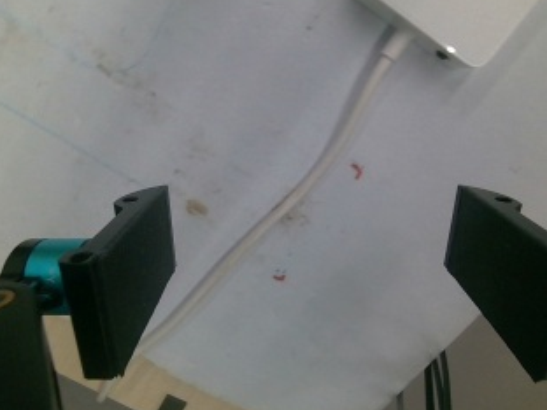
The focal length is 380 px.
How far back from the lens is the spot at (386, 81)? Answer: I'd estimate 0.230 metres.
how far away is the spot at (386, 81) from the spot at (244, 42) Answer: It's about 0.088 metres.
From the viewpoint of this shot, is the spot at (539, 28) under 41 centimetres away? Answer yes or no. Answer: Yes
